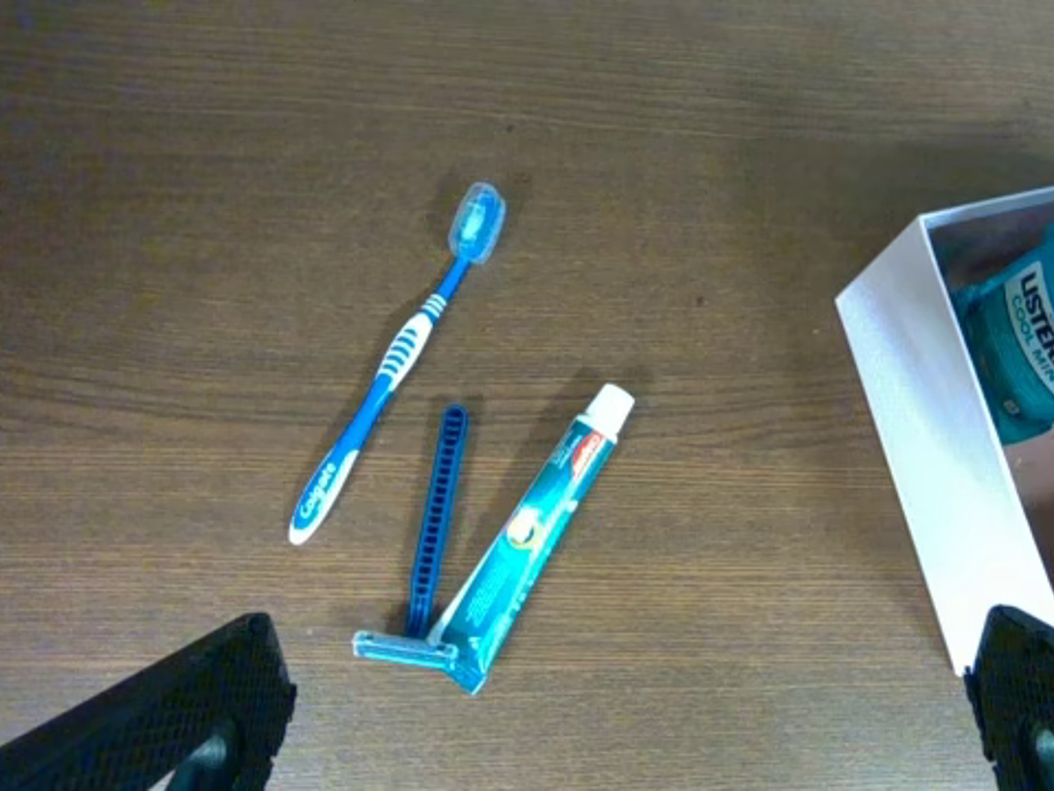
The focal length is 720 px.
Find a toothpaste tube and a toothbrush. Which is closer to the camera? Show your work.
Toothpaste tube: pixel (475, 622), depth: about 30.5 cm
Toothbrush: pixel (481, 216), depth: about 33.9 cm
Compare the depths: 30.5 < 33.9
Closer: toothpaste tube
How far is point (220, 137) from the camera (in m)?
0.363
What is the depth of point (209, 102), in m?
0.367
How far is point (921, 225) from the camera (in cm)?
28.0
